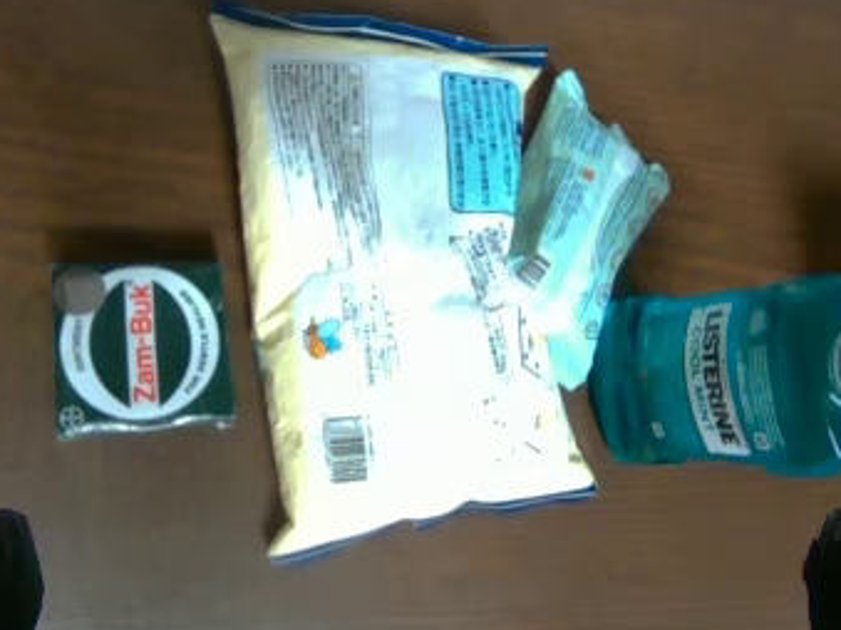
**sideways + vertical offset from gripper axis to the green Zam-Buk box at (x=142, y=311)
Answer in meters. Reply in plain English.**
To line the gripper up with the green Zam-Buk box at (x=142, y=311) in its own frame, it should move 0.099 m left and 0.069 m down.

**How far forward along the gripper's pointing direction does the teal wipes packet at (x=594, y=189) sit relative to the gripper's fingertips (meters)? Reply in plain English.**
The gripper's remaining advance to be level with the teal wipes packet at (x=594, y=189) is 0.270 m.

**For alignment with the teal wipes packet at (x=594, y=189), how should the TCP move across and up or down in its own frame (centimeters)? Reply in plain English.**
Aligning the claw with the teal wipes packet at (x=594, y=189) in the gripper's own frame takes 7.9 cm right and 5.3 cm down.

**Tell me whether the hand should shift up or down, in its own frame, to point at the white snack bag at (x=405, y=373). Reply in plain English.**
In gripper coordinates, pointing straight at the white snack bag at (x=405, y=373) requires the gripper to move down.

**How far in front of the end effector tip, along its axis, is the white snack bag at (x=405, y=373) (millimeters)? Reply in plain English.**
The forward offset of the white snack bag at (x=405, y=373) from the gripper's fingertips along the gripper's axis is 188 mm.

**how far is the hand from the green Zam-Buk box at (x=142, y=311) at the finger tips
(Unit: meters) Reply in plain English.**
Measured at the fingertips, my distance to the green Zam-Buk box at (x=142, y=311) is 0.222 m.

